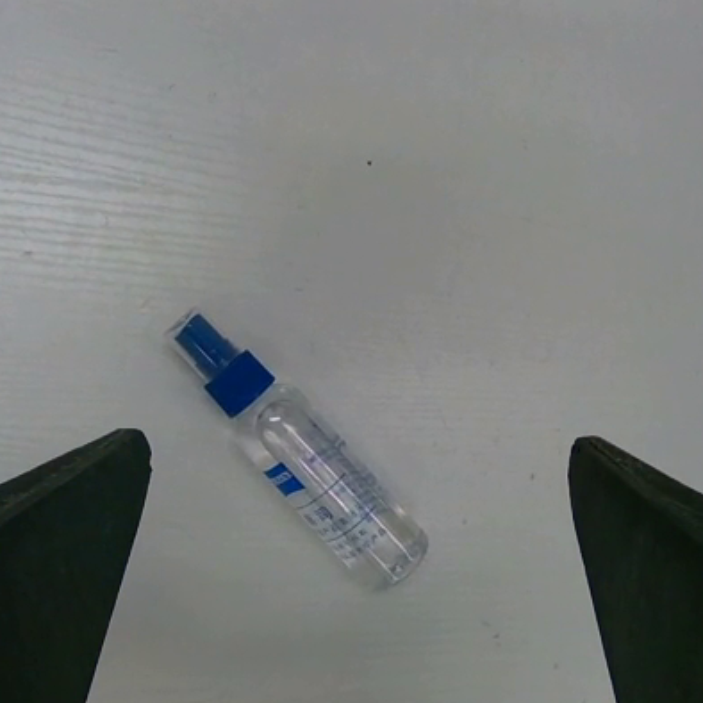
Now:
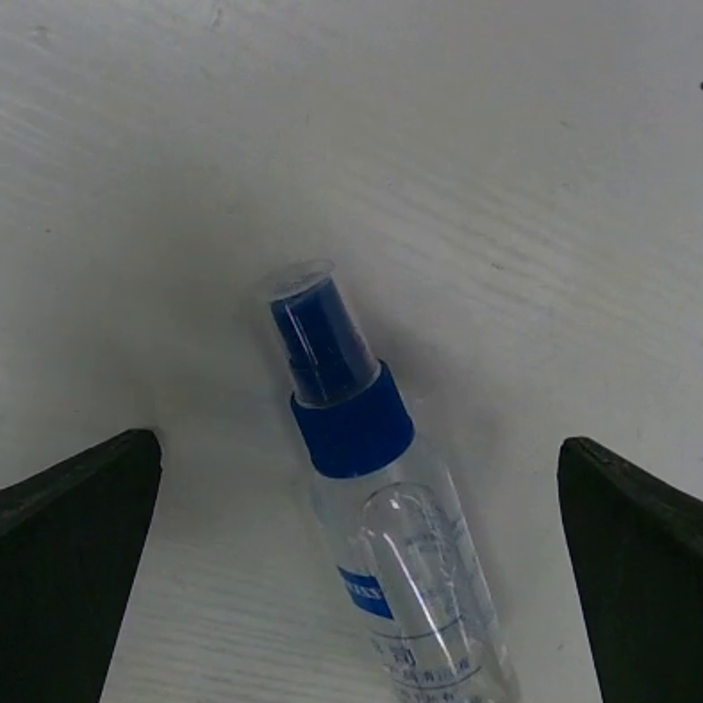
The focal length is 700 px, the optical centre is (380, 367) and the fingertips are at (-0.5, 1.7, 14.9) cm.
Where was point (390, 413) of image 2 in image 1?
[254, 368]
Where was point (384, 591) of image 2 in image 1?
[291, 470]
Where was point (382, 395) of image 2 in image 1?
[246, 359]
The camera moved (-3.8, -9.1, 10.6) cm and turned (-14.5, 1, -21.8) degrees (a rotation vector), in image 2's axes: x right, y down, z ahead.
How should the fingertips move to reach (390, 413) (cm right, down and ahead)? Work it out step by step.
In image 1: (254, 368)
Lens distortion: small
Corrected for the turn = (254, 368) rotated by (14.5, -1, 21.8) degrees = (280, 139)
Shift in y = 139 - 413 = -274 px
Pixels from centre = 139 - 367 = -228 px
Depth = (focal length · move down - pixels from centre · move ahead) / shift = (700 · (-9.1) - (-228) · 10.6) / (-274) = (-6370 - (-2416.8)) / (-274) = -3953.2 / (-274) = 14.4 cm
Right of the camera = (x - centre x) · depth / focal length = (390 - 380) · 14.4 / 700 = 0.2 cm
Down from the camera = (y - centre y) · depth / focal length = (413 - 367) · 14.4 / 700 = 0.9 cm
Offset = (right, down, depth) - fingertips = (0.2, 0.9, 14.4) - (-0.5, 1.7, 14.9) = (0.7, -0.8, -0.5) cm
Between the fingers? yes
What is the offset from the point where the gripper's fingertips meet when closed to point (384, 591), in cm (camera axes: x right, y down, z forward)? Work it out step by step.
In image 1: (291, 470)
Lens distortion: small
Corrected for the turn = (291, 470) rotated by (14.5, -1, 21.8) degrees = (280, 253)
Shift in y = 253 - 591 = -338 px
Pixels from centre = 253 - 367 = -114 px
Depth = (focal length · move down - pixels from centre · move ahead) / shift = (700 · (-9.1) - (-114) · 10.6) / (-338) = (-6370 - (-1208.4)) / (-338) = -5161.6 / (-338) = 15.3 cm
Right of the camera = (x - centre x) · depth / focal length = (384 - 380) · 15.3 / 700 = 0.1 cm
Down from the camera = (y - centre y) · depth / focal length = (591 - 367) · 15.3 / 700 = 4.9 cm
Offset = (right, down, depth) - fingertips = (0.1, 4.9, 15.3) - (-0.5, 1.7, 14.9) = (0.6, 3.2, 0.4) cm
Between the fingers? no
